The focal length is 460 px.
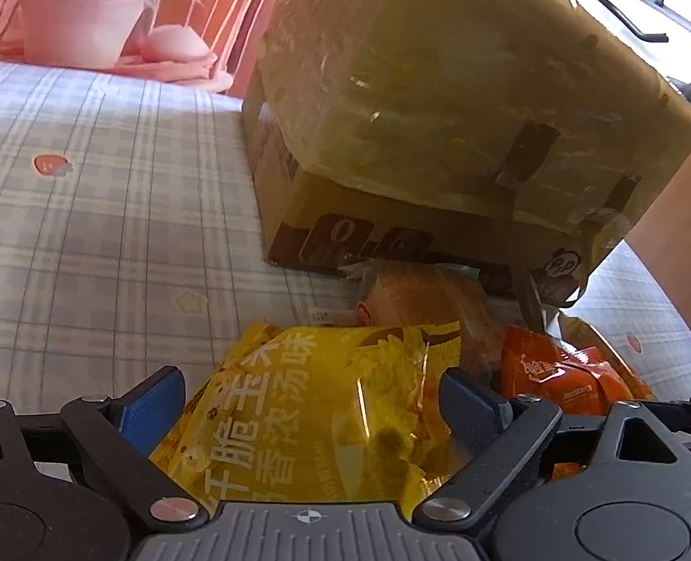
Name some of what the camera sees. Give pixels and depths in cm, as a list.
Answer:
- box [447,95]: 20.4 cm
- tablecloth [28,230]: 21.4 cm
- yellow bag [319,420]: 13.5 cm
- potted plant [84,2]: 34.9 cm
- orange packet [559,377]: 20.2 cm

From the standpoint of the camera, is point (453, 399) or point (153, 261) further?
point (153, 261)

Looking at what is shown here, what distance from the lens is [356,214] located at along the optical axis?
0.836ft

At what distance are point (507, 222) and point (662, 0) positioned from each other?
166.3 centimetres

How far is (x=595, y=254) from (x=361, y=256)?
0.672 ft

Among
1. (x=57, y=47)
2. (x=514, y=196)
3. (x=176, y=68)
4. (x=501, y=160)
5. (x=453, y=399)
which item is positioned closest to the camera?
(x=453, y=399)

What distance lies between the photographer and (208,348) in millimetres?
222

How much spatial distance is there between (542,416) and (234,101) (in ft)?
1.34

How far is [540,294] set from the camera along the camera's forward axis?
368 millimetres

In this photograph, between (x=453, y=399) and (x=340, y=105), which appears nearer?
(x=453, y=399)

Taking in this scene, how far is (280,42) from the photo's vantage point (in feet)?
0.92

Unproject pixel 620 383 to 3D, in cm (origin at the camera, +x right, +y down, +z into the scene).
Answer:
(15.3, 5.8, 21.8)

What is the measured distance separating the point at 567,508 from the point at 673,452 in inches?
1.23

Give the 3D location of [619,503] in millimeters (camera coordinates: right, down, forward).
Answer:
(44, 35, 57)

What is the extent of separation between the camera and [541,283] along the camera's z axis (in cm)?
35.7

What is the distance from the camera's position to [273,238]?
0.27 m

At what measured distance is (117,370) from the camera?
0.625 ft

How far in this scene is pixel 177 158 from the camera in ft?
1.03
